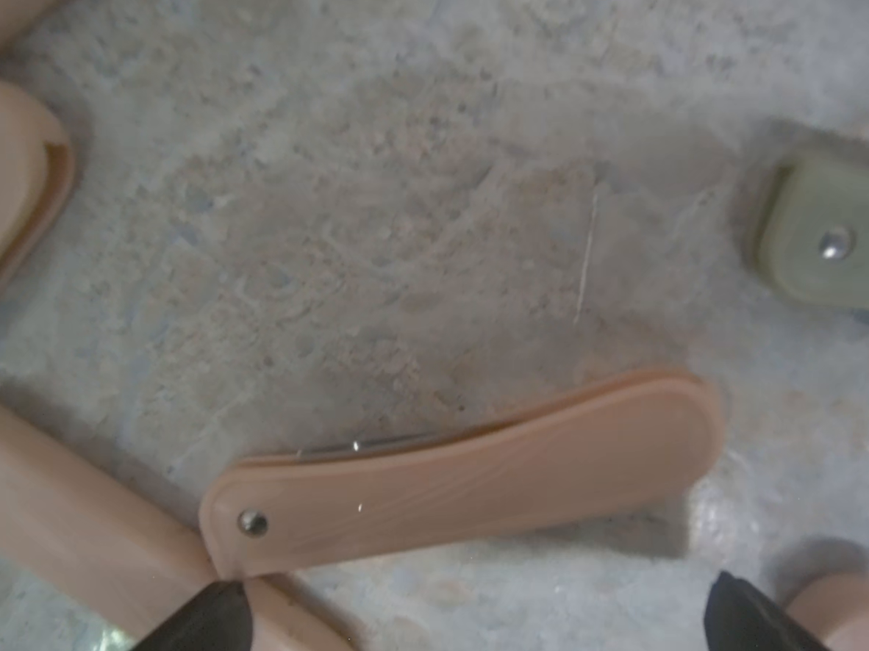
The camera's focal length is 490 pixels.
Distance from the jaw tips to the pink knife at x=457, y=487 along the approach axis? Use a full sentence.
Measured along the approach axis, the fingertips are short of the pink knife at x=457, y=487 by 0.007 m.
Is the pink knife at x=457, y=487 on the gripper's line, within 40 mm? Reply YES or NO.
YES
